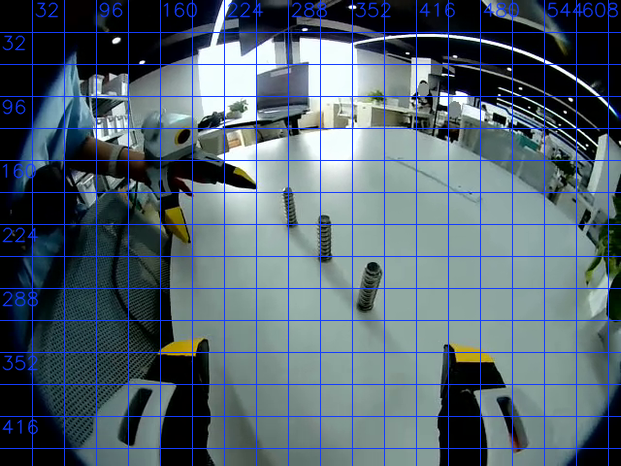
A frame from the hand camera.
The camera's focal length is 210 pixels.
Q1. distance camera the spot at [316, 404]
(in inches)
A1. That's 5.2 inches.

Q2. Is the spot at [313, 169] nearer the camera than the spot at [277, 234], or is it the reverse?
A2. Pretty sure it's the spot at [277, 234].

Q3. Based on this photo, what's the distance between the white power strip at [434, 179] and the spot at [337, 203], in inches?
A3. Roughly 11.2 inches in a straight line.

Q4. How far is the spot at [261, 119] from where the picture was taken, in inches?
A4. It's about 27.3 inches away.

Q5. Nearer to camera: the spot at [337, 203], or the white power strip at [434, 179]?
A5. The spot at [337, 203] sits closer.

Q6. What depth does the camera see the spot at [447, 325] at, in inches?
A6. Roughly 6.8 inches from the viewpoint.

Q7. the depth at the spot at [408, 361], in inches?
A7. Looks like 6.0 inches.

